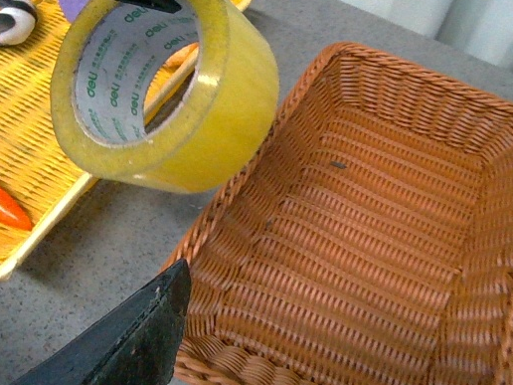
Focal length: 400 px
> How far off is the basket near (359,256) from whoever took this picture? Roughly is fine. Reply in plain English.
Estimated at 35 cm.
> Give me the depth of the tape. Roughly is fine. Reply in plain English.
It's about 22 cm away.
> Planning a pinch grasp on the tape: how wide is it? Roughly is fine. Reply in plain English.
10 cm, roughly.
